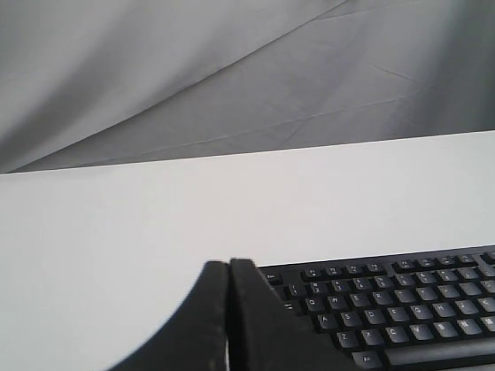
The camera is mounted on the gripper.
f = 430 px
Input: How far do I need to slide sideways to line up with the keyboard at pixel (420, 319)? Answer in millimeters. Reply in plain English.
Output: The side-to-side move that centers the gripper on the keyboard at pixel (420, 319) is 148 mm to the right.
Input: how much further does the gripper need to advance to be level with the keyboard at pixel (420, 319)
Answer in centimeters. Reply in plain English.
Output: In the pointing direction, the distance still to close between the jaws and the keyboard at pixel (420, 319) is 18.2 cm.
